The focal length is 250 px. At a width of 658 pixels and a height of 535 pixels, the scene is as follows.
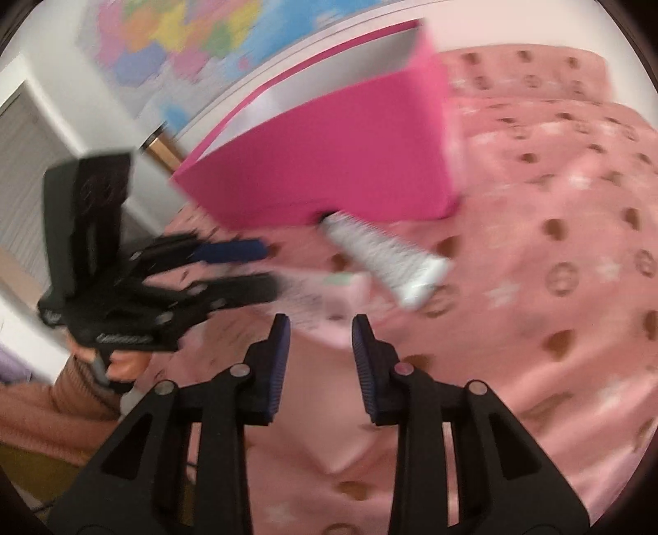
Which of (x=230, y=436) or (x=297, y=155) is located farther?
(x=297, y=155)

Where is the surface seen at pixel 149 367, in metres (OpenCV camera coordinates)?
(-0.205, 0.131, 0.235)

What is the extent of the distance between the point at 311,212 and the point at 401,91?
0.132 m

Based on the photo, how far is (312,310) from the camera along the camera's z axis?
6.06 inches

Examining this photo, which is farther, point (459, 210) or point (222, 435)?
point (459, 210)

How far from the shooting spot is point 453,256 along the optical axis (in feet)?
0.452

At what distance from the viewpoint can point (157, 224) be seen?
1.286 m

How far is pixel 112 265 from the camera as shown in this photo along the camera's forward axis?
135mm

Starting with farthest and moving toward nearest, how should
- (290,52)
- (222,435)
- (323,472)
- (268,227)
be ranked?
(290,52) > (268,227) > (323,472) > (222,435)

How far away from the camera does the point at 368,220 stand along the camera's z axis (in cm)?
19.3

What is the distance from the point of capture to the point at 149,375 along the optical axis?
0.225 metres

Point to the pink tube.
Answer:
[329, 298]

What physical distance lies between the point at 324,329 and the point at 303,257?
0.080 metres

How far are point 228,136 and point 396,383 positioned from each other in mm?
364

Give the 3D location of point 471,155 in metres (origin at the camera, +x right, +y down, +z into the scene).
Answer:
(0.128, -0.086, 0.172)

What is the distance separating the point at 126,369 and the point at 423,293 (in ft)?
0.718

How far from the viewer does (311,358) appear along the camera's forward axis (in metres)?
0.141

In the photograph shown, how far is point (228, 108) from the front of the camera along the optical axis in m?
0.452

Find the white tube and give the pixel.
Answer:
(382, 257)
